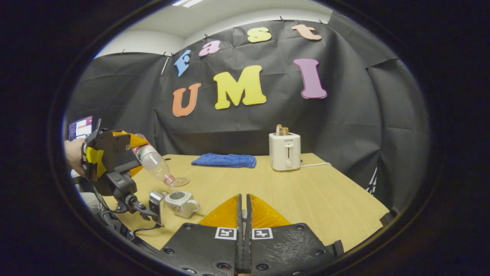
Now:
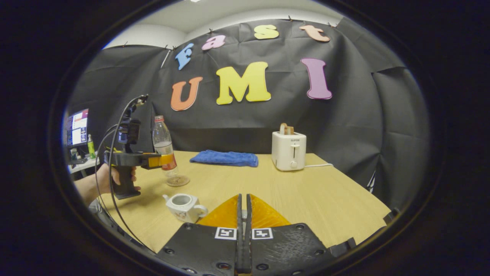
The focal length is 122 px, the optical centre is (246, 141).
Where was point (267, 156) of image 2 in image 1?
[265, 157]
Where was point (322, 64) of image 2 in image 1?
[315, 63]
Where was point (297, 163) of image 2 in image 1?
[292, 163]
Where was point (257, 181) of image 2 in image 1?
[252, 181]
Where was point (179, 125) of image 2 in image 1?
[181, 130]
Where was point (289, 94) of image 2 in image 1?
[283, 95]
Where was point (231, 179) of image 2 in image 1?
[228, 179]
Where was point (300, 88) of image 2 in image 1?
[294, 89]
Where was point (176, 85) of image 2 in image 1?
[177, 92]
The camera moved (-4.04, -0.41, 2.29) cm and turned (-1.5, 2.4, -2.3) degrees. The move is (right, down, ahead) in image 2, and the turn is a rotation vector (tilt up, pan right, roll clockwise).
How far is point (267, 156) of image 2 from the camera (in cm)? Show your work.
In image 1: (265, 157)
Lens distortion: small
With the camera's turn undone = (265, 157) rotated by (1.5, -2.4, 2.3) degrees = (259, 154)
Disparity in x = 259 − 267 = -8 px, too small to triangulate
Estimated depth ≈ 69.9 cm
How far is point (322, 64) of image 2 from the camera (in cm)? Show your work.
In image 1: (315, 63)
Lens distortion: too large to triangulate
Estimated depth ≈ 46.3 cm
